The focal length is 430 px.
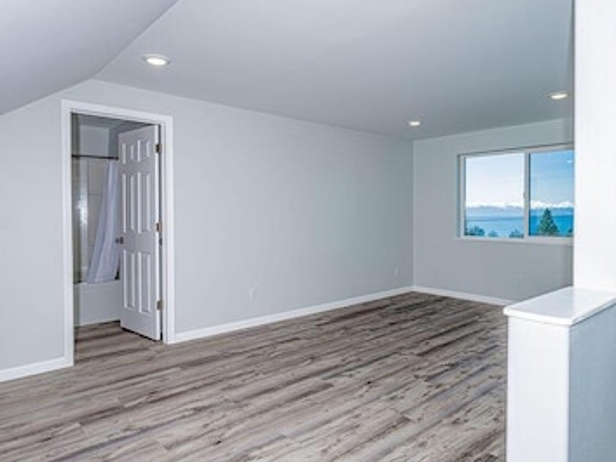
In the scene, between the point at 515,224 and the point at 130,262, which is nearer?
the point at 130,262

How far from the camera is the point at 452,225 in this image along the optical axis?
6050mm

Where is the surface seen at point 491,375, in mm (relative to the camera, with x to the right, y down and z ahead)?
(1418, 1116, 3267)

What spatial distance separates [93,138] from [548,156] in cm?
562

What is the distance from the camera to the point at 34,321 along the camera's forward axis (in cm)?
337

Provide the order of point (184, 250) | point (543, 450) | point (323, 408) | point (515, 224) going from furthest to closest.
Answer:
point (515, 224), point (184, 250), point (323, 408), point (543, 450)

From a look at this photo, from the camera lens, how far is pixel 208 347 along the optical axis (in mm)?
3985

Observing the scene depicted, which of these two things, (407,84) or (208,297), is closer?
(407,84)

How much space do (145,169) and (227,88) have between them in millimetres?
1212

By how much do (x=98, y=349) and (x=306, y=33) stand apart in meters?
3.28

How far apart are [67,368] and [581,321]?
362cm

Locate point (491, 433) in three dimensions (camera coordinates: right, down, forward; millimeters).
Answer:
(1064, 1170, 2447)

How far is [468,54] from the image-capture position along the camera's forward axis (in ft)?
9.57

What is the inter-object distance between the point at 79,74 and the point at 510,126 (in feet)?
15.6

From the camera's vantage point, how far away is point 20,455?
2.27 metres

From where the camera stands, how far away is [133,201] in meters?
4.48

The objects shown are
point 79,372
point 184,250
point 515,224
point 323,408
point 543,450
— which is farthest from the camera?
point 515,224

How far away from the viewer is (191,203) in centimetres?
421

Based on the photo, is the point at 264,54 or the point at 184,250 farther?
the point at 184,250

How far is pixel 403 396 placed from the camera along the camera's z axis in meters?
2.92

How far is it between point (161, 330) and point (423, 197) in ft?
13.6

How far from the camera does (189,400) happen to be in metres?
2.89

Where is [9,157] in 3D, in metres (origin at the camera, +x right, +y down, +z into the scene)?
(-2.21, -0.54, 3.24)
